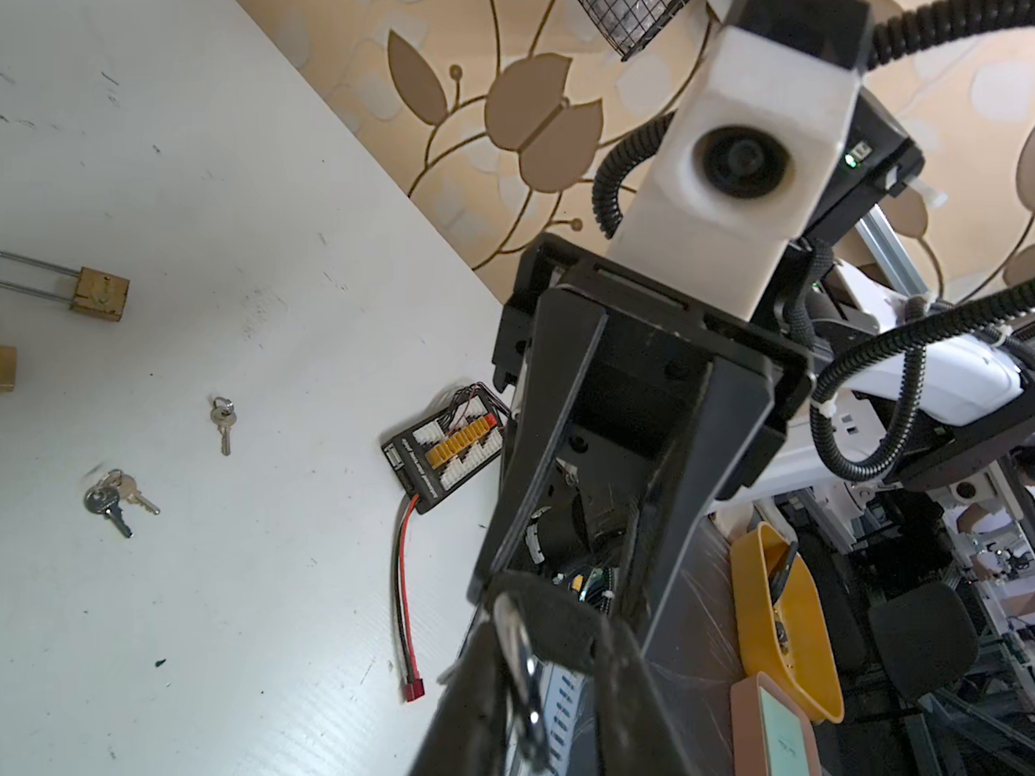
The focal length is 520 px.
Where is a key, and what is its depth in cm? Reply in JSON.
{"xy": [224, 414], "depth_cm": 37.3}
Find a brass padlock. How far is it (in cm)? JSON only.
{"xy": [98, 300], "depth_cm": 34.0}
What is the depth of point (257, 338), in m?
0.422
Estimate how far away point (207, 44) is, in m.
0.537
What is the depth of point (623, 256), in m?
0.171
